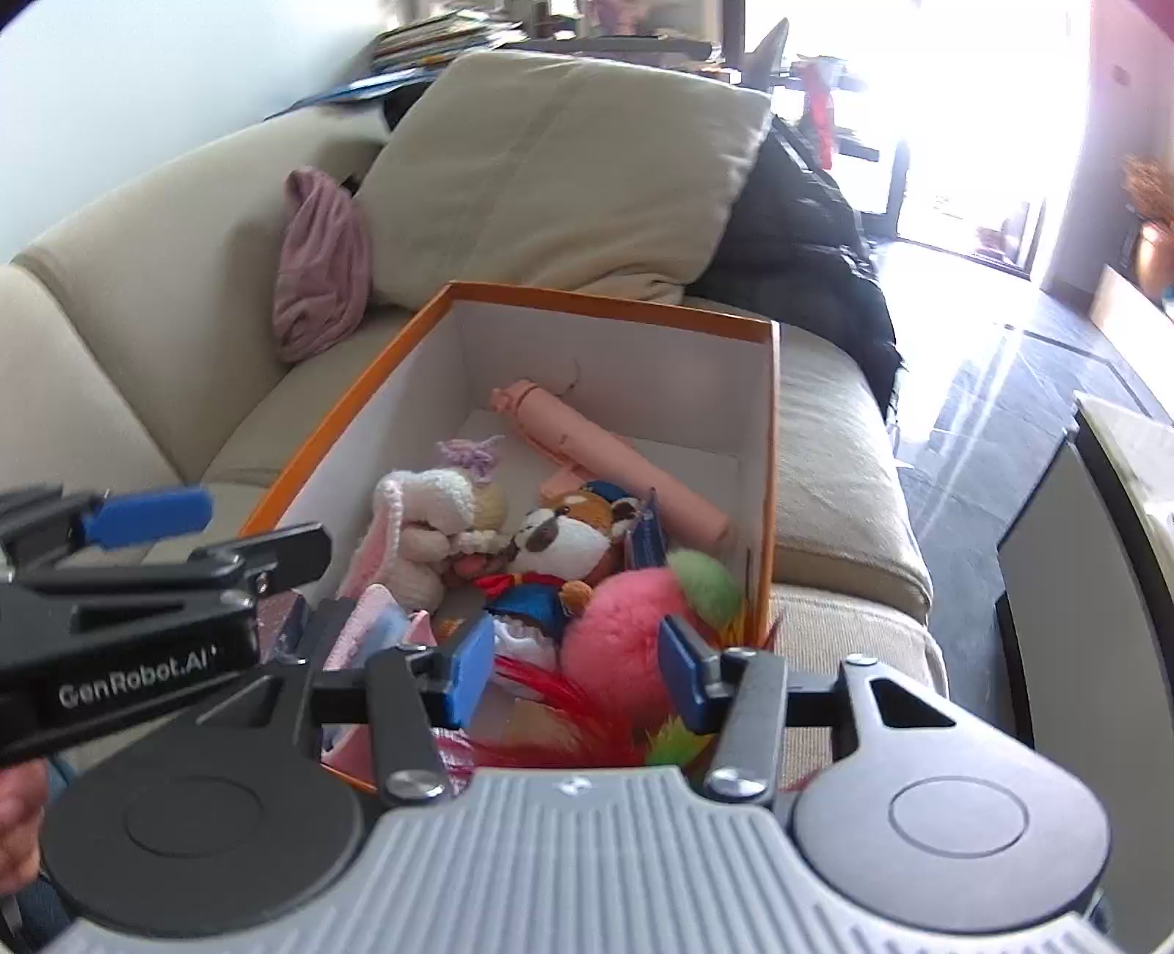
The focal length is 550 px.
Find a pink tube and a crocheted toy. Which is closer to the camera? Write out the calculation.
Pink tube: pixel (556, 428), depth ≈ 36.4 cm
Crocheted toy: pixel (438, 514), depth ≈ 27.4 cm
Compare the depths: 27.4 < 36.4
Closer: crocheted toy
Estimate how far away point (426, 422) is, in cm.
37.0
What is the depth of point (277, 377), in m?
0.567
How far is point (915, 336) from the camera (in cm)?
141.9
